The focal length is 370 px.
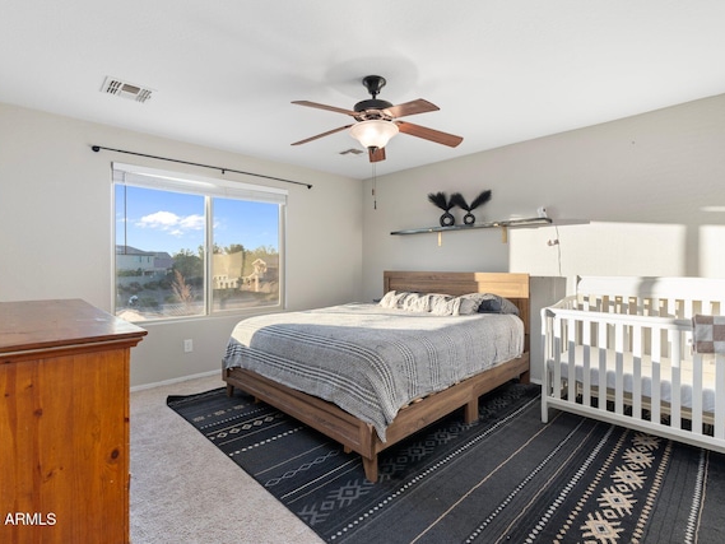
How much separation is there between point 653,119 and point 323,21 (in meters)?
2.74

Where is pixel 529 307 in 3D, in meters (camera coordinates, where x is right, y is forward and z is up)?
(1.65, 3.64, -0.35)

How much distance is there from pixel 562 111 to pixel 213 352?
3.97 metres

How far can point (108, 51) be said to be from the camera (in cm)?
216

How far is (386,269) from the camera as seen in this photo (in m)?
5.06

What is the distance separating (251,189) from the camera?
166 inches

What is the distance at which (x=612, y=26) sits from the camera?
6.15 ft

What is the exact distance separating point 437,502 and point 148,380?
2.92 meters

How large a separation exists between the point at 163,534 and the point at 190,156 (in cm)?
324

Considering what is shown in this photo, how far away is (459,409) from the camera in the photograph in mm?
2986

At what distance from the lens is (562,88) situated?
2.55 meters

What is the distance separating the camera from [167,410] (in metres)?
3.03

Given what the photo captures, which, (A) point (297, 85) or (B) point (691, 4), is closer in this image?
(B) point (691, 4)

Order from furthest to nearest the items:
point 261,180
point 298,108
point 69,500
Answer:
point 261,180, point 298,108, point 69,500

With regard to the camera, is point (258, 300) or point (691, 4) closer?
point (691, 4)

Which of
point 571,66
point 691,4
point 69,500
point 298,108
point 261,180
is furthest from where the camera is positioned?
point 261,180

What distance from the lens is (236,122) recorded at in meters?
3.22

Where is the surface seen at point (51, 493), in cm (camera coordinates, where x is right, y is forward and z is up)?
(-77, 95, -55)

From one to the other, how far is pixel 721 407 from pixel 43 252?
4729 millimetres

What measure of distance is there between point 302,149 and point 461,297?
2.25 metres

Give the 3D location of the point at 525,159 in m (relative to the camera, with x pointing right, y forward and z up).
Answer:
(1.63, 3.68, 1.12)

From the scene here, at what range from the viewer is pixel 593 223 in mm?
3291

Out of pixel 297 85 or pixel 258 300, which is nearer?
pixel 297 85
